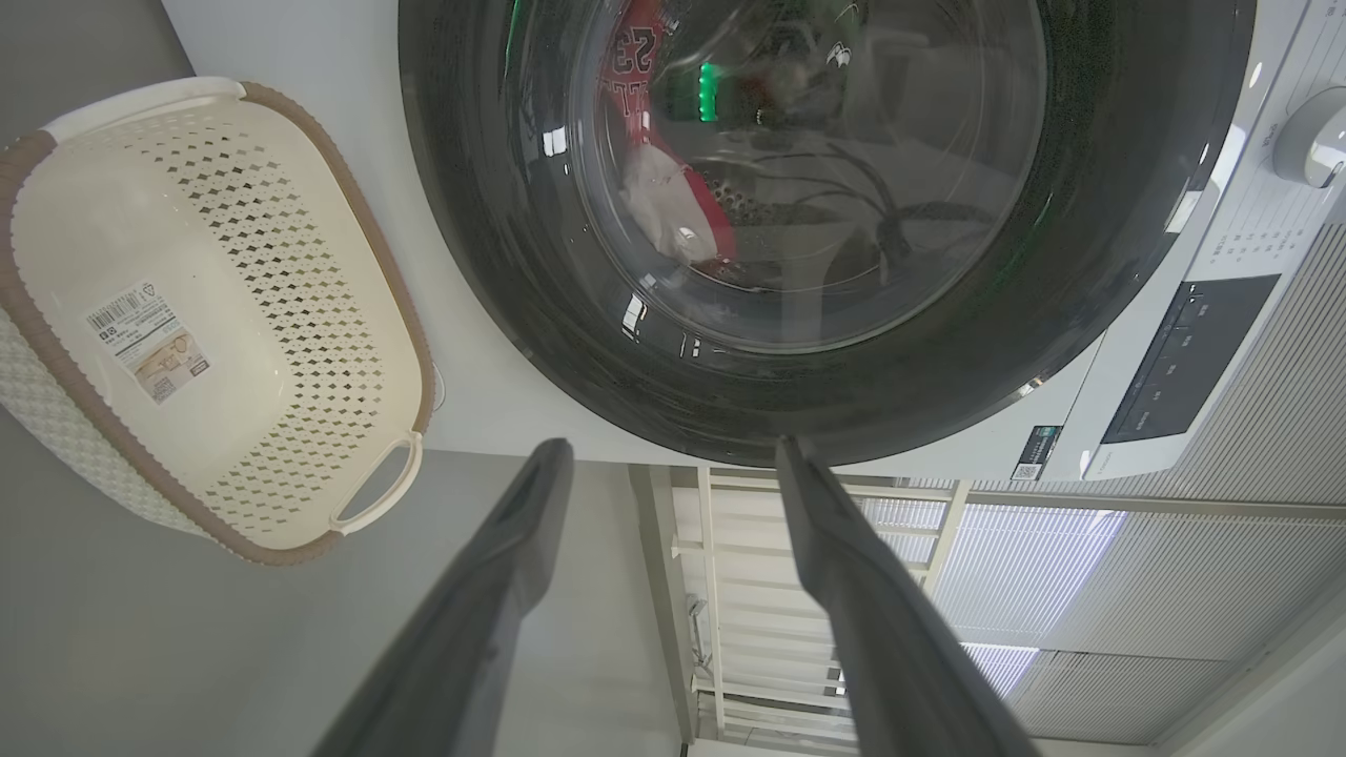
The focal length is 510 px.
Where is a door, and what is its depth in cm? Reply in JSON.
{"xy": [505, 285], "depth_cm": 35.5}
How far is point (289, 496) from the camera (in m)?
0.37
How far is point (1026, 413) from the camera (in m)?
0.39
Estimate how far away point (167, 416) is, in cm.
35.8
